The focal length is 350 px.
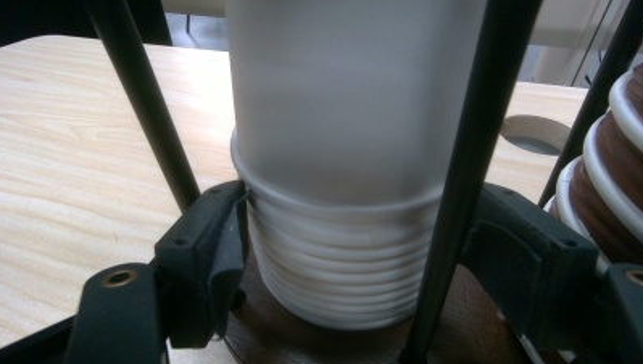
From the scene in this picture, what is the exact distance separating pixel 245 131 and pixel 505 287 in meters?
0.067

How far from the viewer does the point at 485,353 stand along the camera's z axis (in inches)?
4.28

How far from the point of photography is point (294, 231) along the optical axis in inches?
3.27

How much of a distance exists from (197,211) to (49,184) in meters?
0.185

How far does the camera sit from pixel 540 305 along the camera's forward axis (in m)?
0.066

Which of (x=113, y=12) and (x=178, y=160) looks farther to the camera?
(x=178, y=160)

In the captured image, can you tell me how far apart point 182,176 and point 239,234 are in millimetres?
18

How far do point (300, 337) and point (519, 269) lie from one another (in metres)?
0.073

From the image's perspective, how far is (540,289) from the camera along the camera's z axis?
0.065 m

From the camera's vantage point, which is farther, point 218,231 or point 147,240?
point 147,240

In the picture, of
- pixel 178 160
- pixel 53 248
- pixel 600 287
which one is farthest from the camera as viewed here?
pixel 53 248

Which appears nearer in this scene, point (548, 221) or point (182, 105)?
point (548, 221)

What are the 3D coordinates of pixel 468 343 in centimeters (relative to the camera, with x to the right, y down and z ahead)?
(4.7, 5.2, 11.1)

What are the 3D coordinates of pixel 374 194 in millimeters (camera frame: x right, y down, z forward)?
(11, 3, 74)

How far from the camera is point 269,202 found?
8.3 cm

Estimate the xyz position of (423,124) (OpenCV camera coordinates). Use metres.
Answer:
(0.019, -0.011, 0.066)

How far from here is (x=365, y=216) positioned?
2.96 inches

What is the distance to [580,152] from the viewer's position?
0.108m

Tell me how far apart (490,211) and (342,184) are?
0.036 meters

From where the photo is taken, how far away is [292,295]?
0.346ft

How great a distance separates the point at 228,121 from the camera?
9.86 inches

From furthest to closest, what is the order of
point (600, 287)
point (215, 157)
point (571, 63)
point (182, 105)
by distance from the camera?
point (571, 63)
point (182, 105)
point (215, 157)
point (600, 287)

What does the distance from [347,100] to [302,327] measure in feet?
0.280
